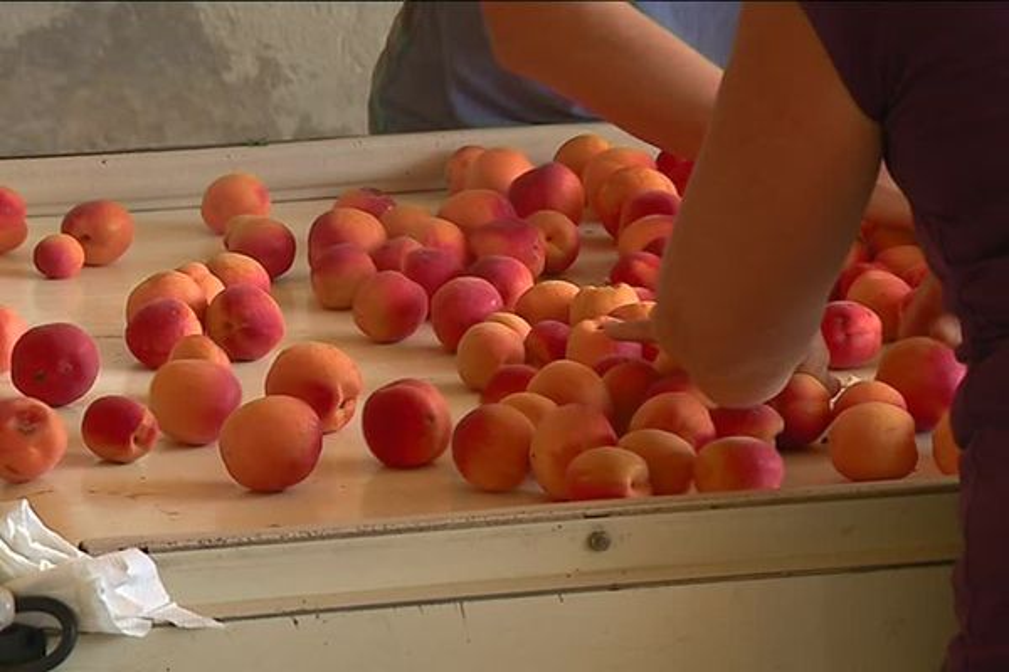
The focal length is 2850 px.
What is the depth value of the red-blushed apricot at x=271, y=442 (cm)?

Roughly 140.3 centimetres

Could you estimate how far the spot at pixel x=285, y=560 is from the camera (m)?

Roughly 1.299 metres

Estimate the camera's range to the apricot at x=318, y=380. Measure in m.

Roughly 1.483 metres

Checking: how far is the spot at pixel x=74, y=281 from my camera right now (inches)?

Roughly 67.6 inches

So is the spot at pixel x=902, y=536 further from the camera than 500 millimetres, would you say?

Yes

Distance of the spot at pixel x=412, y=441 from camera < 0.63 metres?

No

